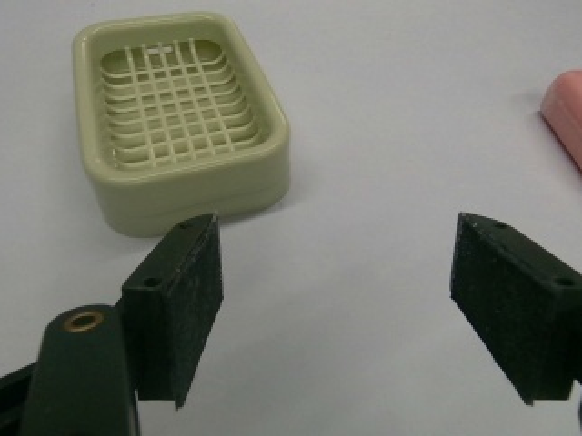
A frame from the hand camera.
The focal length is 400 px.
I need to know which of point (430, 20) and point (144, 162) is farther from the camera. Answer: Point (430, 20)
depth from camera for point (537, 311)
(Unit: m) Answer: 0.070 metres
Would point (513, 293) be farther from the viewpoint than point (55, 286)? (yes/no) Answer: No
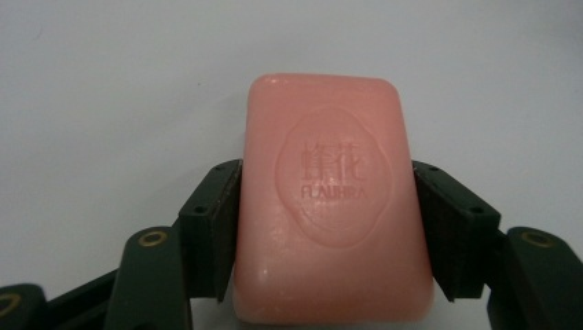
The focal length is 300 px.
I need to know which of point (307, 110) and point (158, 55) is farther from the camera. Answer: Point (158, 55)
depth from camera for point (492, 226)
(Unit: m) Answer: 0.066 metres
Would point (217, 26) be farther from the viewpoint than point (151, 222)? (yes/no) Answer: Yes
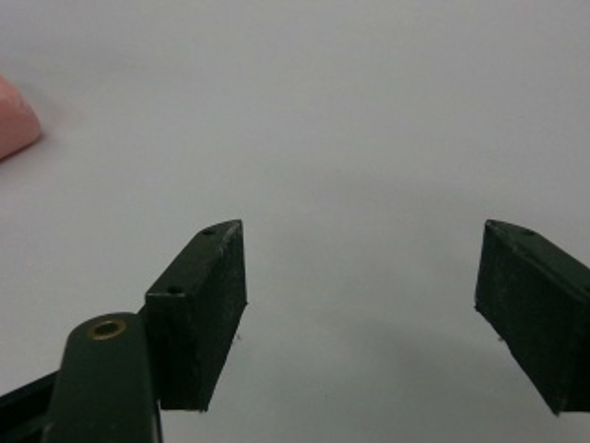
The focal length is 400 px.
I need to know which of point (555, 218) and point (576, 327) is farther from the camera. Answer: Point (555, 218)
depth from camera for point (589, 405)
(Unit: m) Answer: 0.066 metres
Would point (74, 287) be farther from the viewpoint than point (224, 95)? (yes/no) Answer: No
